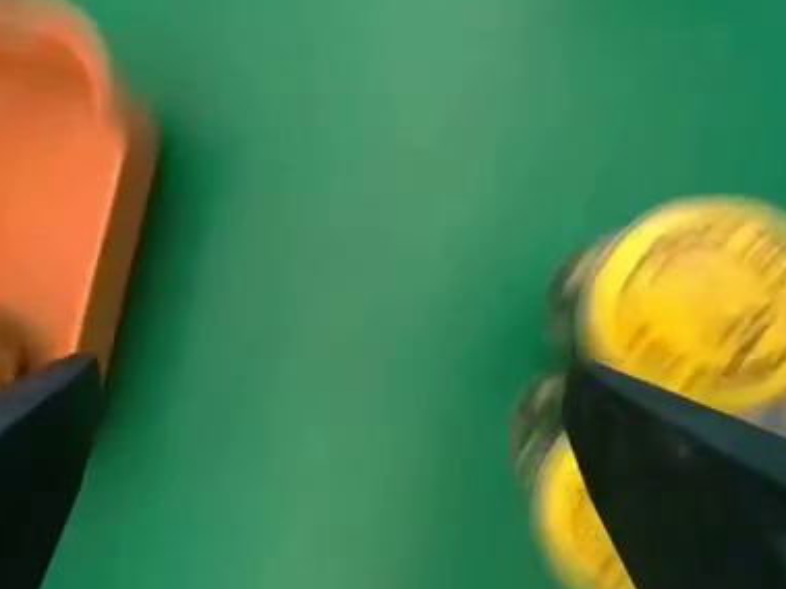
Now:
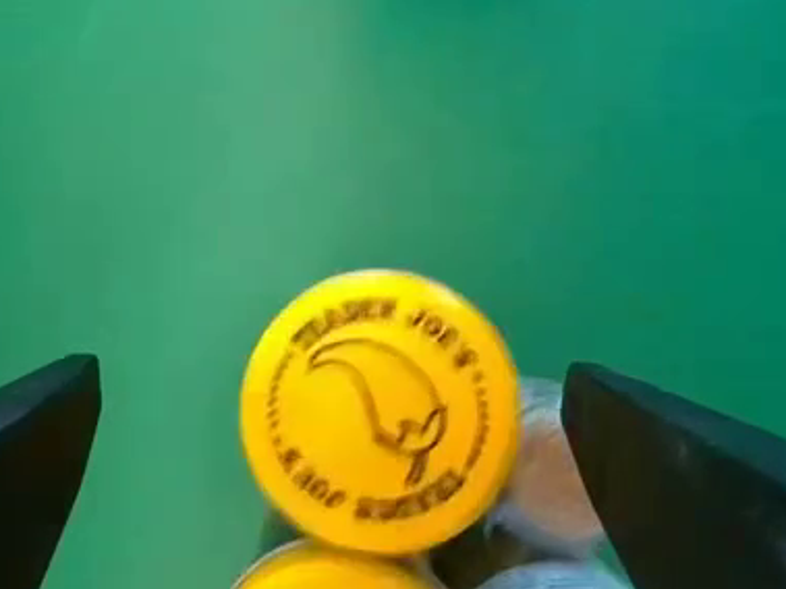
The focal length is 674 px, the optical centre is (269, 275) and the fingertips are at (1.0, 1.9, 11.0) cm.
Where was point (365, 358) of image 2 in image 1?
[714, 259]
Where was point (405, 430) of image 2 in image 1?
[744, 313]
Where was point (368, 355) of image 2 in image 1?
[716, 258]
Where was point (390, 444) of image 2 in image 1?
[732, 322]
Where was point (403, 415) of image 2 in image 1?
[746, 300]
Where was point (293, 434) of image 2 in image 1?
[648, 310]
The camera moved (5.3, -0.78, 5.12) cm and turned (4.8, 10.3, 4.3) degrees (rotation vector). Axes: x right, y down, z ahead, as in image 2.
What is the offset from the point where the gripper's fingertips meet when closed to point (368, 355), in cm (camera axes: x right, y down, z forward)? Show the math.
In image 1: (716, 258)
Lens distortion: small
Corrected for the turn = (716, 258) rotated by (-4.8, -10.3, -4.3) degrees = (558, 287)
Parallax in x = 558 - 368 = 190 px
Pixels from centre = 558 - 269 = 289 px
Depth = (focal length · move right - pixels from centre · move ahead) / parallax = (674 · 5.3 - 289 · 5.12) / 190 = (3572.2 - 1479.68) / 190 = 2092.52 / 190 = 11.0 cm
Right of the camera = (x - centre x) · depth / focal length = (368 - 269) · 11.0 / 674 = 1.6 cm
Down from the camera = (y - centre y) · depth / focal length = (355 - 275) · 11.0 / 674 = 1.3 cm
From the fingertips = (right, down, depth) - fingertips = (1.6, 1.3, 11.0) - (1.0, 1.9, 11.0) = (0.6, -0.6, 0.0) cm
Between the fingers? yes
